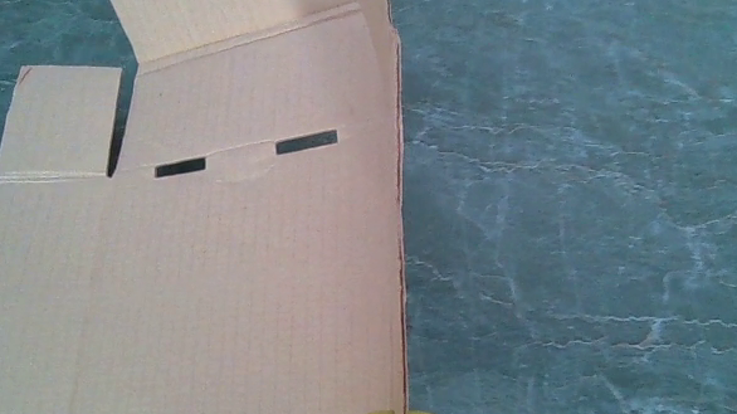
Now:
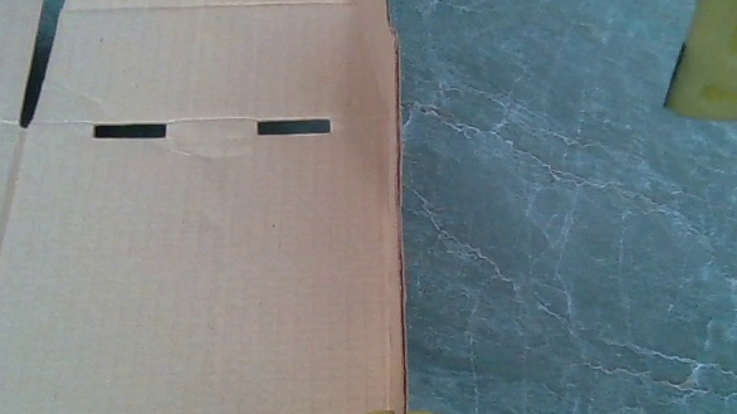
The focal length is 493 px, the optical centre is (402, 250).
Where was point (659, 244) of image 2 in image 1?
[602, 210]
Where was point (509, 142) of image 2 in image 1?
[434, 147]
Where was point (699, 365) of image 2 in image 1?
[659, 320]
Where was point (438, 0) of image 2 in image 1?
hidden
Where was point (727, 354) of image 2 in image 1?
[689, 303]
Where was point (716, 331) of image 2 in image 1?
[674, 283]
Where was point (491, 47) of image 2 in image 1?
[405, 60]
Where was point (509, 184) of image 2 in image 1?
[439, 187]
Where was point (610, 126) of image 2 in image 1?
[537, 105]
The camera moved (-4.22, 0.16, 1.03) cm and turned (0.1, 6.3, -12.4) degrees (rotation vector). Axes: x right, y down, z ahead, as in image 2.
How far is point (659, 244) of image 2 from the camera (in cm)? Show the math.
In image 1: (602, 210)
Lens distortion: small
With the camera's turn undone = (602, 210) rotated by (-0.1, -6.3, 12.4) degrees = (545, 249)
Parallax in x = 545 - 659 = -114 px
Pixels from centre = 545 - 402 = 143 px
Depth = (focal length * move right - pixels from centre * move ahead) / parallax = (493 * (-4.22) - 143 * 1.03) / (-114) = (-2080.46 - 147.29) / (-114) = -2227.75 / (-114) = 19.5 cm
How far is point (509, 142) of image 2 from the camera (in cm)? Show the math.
In image 1: (434, 147)
Lens distortion: small
With the camera's turn undone = (434, 147) rotated by (-0.1, -6.3, 12.4) degrees = (401, 152)
Parallax in x = 401 - 509 = -108 px
Pixels from centre = 401 - 402 = -1 px
Depth = (focal length * move right - pixels from centre * move ahead) / parallax = (493 * (-4.22) - (-1) * 1.03) / (-108) = (-2080.46 - (-1.03)) / (-108) = -2079.43 / (-108) = 19.3 cm
